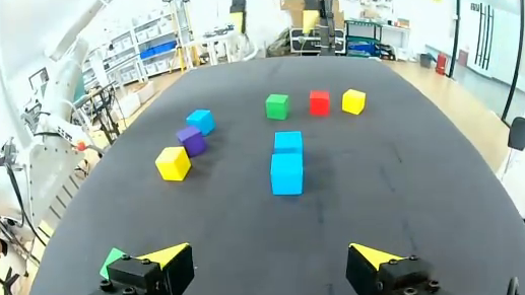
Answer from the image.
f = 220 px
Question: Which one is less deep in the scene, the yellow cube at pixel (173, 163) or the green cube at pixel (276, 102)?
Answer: yellow cube

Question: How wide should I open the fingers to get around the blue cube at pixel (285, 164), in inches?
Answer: 1.2

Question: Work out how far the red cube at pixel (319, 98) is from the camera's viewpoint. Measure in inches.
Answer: 12.5

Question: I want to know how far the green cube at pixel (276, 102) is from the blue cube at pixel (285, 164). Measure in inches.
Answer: 5.8

